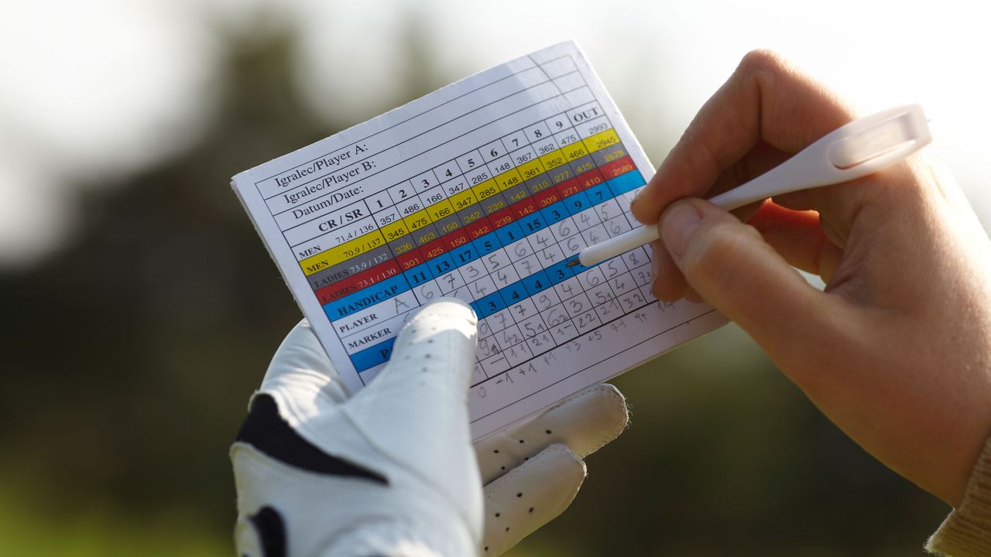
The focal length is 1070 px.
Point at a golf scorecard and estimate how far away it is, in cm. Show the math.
Location: (478, 233)
Edges: (233, 186), (725, 320)
Apparent size = sqrt((725 - 233)^2 + (320 - 186)^2) = 510 px
Real size: about 17.4 cm
Distance from the camera = focal length * real size / apparent size = 1070 * 17.4 / 510 = 36.5 cm
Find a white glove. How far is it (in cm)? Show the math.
Location: (406, 451)
Edges: (234, 463), (620, 430)
Apparent size = sqrt((620 - 234)^2 + (463 - 430)^2) = 387 px
Real size: about 11.1 cm
Distance from the camera = focal length * real size / apparent size = 1070 * 11.1 / 387 = 30.7 cm
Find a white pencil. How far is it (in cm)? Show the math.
Location: (805, 169)
Edges: (567, 264), (927, 122)
Apparent size = sqrt((927 - 567)^2 + (264 - 122)^2) = 387 px
Real size: about 11.6 cm
Distance from the camera = focal length * real size / apparent size = 1070 * 11.6 / 387 = 32.1 cm
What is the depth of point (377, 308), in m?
0.35
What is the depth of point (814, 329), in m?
0.30
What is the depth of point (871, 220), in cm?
31.9
